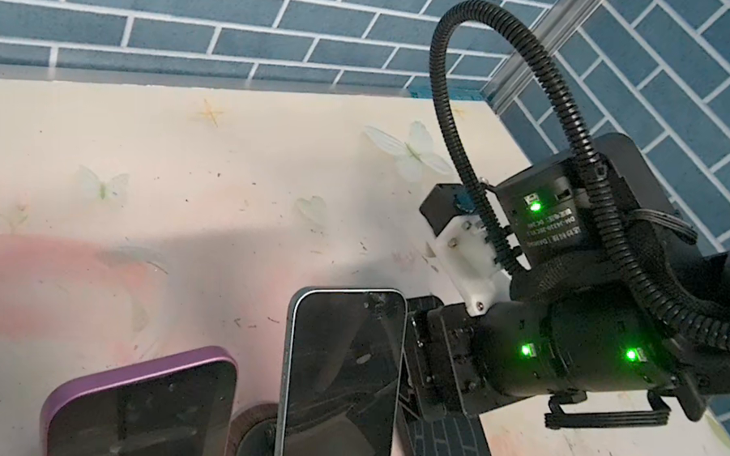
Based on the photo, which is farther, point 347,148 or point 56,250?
point 347,148

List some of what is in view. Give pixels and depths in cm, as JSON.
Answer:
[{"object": "blue-edged phone", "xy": [342, 413], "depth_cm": 29.8}]

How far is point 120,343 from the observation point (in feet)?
1.145

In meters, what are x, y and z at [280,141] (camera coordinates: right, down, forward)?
(-0.088, -0.081, 0.538)

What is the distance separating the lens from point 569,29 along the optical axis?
75.4 cm

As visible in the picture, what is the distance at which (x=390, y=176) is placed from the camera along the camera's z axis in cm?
60.2

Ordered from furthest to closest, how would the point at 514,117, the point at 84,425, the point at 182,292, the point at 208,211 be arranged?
the point at 514,117 > the point at 208,211 > the point at 182,292 > the point at 84,425

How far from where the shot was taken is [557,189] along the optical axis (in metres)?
0.277

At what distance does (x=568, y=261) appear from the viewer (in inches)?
11.17

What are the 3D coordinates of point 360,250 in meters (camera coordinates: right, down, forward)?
(-0.008, 0.020, 0.516)

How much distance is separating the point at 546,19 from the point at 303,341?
2.058ft

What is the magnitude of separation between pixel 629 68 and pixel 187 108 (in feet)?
1.774

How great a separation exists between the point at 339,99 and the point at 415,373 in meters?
0.354

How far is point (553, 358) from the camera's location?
311mm

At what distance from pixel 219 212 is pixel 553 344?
0.270 m

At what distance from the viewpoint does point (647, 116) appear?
0.716 m

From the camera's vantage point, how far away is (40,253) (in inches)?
13.70

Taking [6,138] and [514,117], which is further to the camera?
[514,117]
